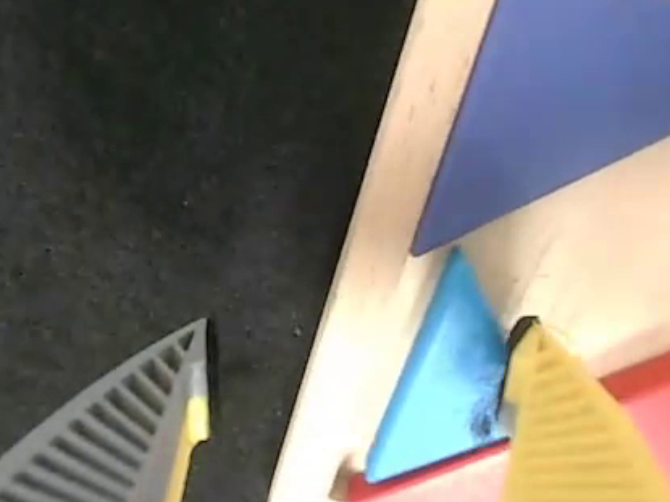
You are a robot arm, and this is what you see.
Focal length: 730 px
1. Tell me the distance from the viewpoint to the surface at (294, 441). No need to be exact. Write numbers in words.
fourteen centimetres
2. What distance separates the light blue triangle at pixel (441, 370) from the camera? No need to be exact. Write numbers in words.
thirteen centimetres
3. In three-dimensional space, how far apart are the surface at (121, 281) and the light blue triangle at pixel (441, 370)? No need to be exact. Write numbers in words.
six centimetres
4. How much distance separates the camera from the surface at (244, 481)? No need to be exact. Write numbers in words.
fifteen centimetres
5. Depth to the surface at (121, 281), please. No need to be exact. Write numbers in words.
thirteen centimetres
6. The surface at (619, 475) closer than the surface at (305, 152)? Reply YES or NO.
YES
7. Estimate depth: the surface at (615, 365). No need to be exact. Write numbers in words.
thirteen centimetres
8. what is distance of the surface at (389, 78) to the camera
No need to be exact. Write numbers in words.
twelve centimetres
